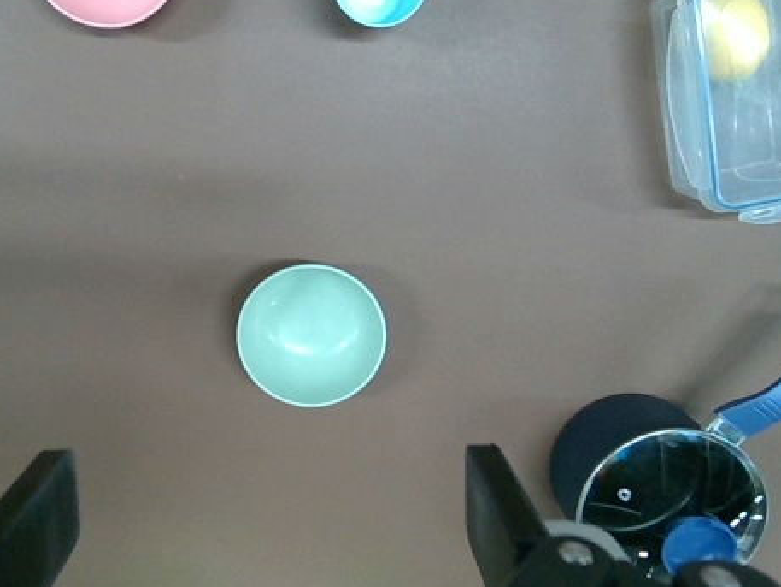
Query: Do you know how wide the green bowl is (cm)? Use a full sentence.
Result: Side to side, the width of the green bowl is about 13.8 cm.
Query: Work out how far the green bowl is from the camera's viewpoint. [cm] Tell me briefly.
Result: The camera depth at the green bowl is 64.8 cm.
